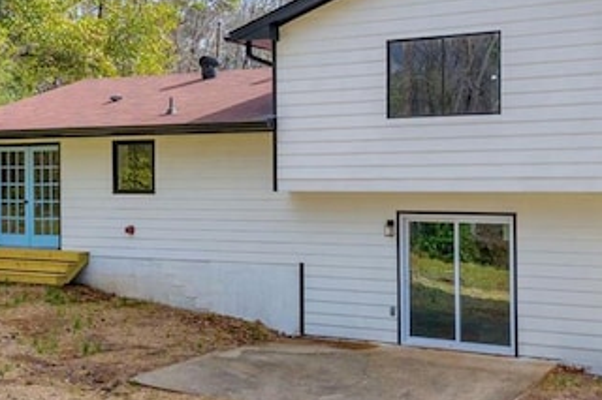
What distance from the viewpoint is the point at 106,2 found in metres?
23.4

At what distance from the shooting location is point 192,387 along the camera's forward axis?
736 cm

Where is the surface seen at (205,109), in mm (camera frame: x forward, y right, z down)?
(11117, -1474, -1425)

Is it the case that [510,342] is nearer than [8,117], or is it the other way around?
[510,342]

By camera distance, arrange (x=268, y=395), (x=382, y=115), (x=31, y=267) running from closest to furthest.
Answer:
(x=268, y=395)
(x=382, y=115)
(x=31, y=267)

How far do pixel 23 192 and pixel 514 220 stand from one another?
848 centimetres

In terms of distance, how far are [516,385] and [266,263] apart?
4.21 m

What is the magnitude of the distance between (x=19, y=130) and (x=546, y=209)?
28.0 feet

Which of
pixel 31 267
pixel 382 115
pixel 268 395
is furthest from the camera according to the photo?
pixel 31 267

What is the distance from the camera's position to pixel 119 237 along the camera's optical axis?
11682 mm

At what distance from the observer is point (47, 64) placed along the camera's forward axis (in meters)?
20.3

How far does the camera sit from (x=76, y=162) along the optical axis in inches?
471

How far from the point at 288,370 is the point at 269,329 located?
227cm

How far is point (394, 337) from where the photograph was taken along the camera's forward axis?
9556mm

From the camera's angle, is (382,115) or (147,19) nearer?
(382,115)

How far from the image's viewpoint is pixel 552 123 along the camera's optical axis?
7734 mm

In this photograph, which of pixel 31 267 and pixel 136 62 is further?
pixel 136 62

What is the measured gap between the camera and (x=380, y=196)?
9476 mm

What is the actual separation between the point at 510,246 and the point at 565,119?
6.26 feet

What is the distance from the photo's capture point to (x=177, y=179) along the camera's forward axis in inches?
436

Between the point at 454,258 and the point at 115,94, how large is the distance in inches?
294

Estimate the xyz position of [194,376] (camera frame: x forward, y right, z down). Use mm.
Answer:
(7770, -1129, 1896)

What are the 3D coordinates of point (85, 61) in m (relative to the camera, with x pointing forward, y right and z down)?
(20.52, -6.14, -4.01)
